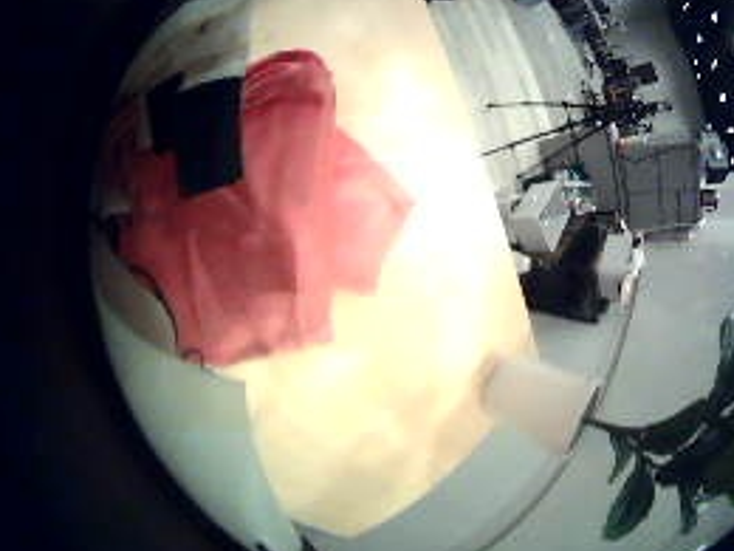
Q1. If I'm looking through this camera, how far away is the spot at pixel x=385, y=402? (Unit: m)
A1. The depth is 0.330 metres.

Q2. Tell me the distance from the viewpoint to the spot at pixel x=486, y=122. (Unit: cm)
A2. Maybe 109.0 centimetres.

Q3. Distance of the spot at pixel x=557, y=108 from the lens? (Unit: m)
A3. Depth: 1.281 metres.

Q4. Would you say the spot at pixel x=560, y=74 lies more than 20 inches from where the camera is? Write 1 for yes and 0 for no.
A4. 1

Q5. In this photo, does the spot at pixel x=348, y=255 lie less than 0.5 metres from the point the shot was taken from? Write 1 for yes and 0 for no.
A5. 1

